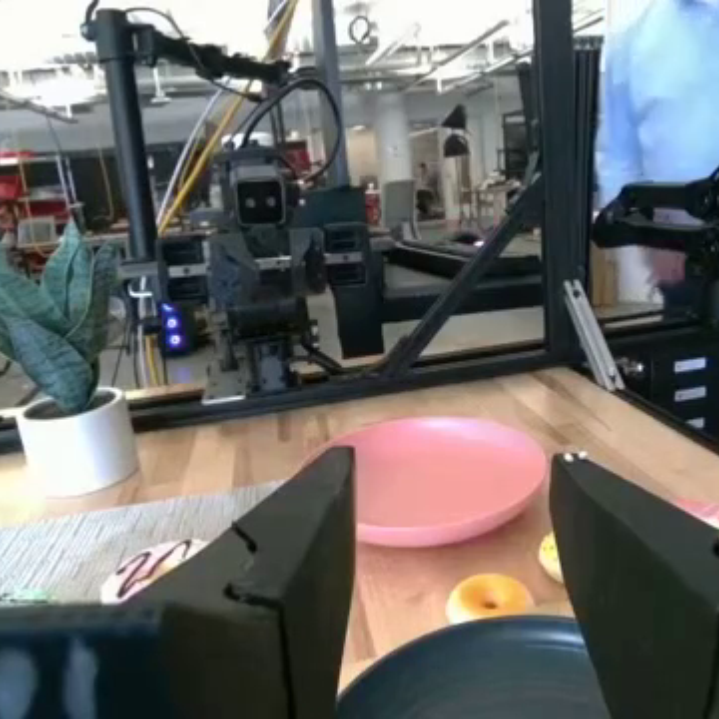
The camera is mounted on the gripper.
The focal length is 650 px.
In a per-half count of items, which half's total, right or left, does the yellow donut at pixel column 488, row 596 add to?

Right

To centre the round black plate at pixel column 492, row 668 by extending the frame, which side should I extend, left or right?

Right

